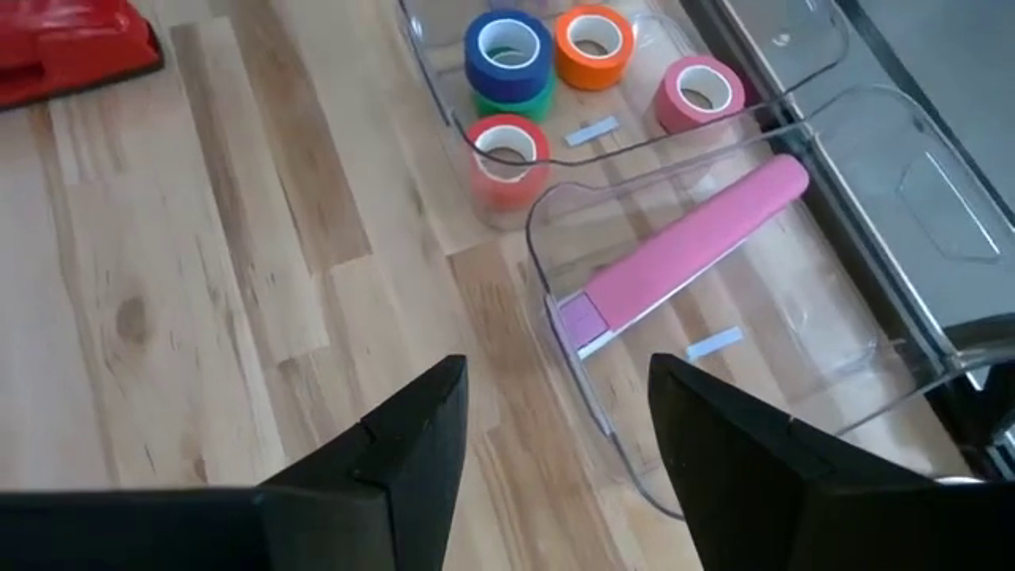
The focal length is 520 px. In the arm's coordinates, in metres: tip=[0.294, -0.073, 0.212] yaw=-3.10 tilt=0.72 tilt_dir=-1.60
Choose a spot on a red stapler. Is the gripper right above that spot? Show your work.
Red stapler: at (80, 45)
Going straight down, the gripper lands at: (510, 444)
Error right in the image ≈ -0.289 m
Error up in the image ≈ 0.247 m
Image right, in the arm's axes = (cos(yaw), sin(yaw)) = (cos(-3.10), sin(-3.10)) = (-0.999, -0.042)
Image up, in the arm's axes = (-sin(yaw), cos(yaw)) = (0.042, -0.999)
Move = error right · image right + error up · image up = -0.289 · (-0.999, -0.042) + 0.247 · (0.042, -0.999) = (0.299, -0.235) m
New position = tip + move = (0.294, -0.073) + (0.299, -0.235) = (0.593, -0.308) m
Distance to move = √(0.299² + (-0.235)²) = 0.380 m
Lined up (within 0.02 m)? 0.380 ≥ 0.02, so no
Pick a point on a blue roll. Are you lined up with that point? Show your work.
Blue roll: at (509, 42)
Going straight down, the gripper lands at: (510, 444)
Error right in the image ≈ -0.004 m
Error up in the image ≈ 0.266 m
Image right, in the arm's axes = (cos(yaw), sin(yaw)) = (cos(-3.10), sin(-3.10)) = (-0.999, -0.042)
Image up, in the arm's axes = (-sin(yaw), cos(yaw)) = (0.042, -0.999)
Move = error right · image right + error up · image up = -0.004 · (-0.999, -0.042) + 0.266 · (0.042, -0.999) = (0.015, -0.266) m
New position = tip + move = (0.294, -0.073) + (0.015, -0.266) = (0.309, -0.339) m
Distance to move = √(0.015² + (-0.266)²) = 0.266 m
Lined up (within 0.02 m)? 0.266 ≥ 0.02, so no
